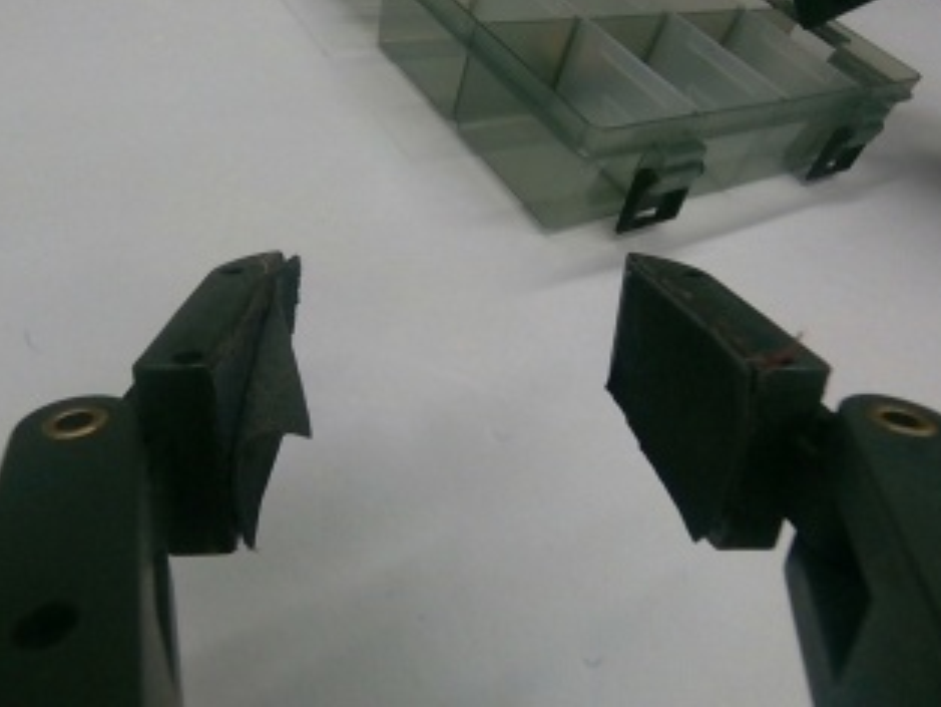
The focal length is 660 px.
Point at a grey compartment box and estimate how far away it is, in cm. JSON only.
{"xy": [635, 97], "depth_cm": 22.8}
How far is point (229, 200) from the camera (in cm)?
20.0
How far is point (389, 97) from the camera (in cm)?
25.5
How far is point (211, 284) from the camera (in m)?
0.096
